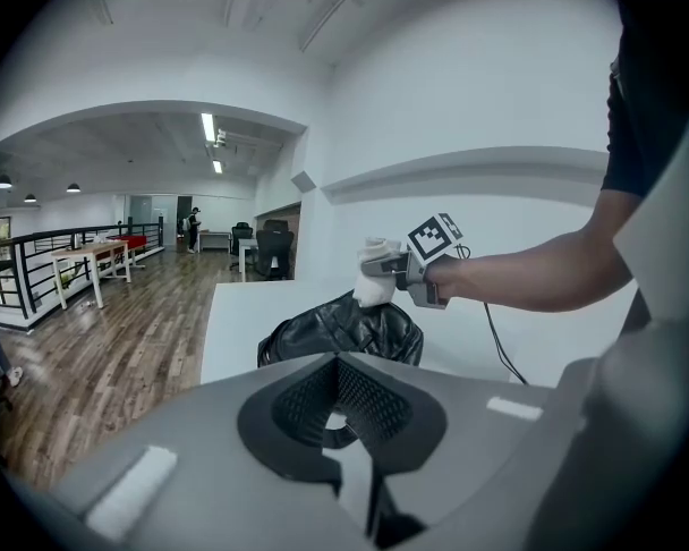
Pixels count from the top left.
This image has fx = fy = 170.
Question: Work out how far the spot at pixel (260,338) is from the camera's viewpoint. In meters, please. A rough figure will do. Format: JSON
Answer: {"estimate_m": 0.41}

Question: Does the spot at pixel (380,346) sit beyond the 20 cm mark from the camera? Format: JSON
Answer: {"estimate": true}

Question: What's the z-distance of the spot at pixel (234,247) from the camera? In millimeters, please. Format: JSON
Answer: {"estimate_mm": 3536}

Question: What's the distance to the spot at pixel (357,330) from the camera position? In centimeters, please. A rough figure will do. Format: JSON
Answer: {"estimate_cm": 38}

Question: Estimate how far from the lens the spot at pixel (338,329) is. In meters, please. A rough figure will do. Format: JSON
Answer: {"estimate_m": 0.40}

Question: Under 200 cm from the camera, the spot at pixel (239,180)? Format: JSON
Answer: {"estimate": false}

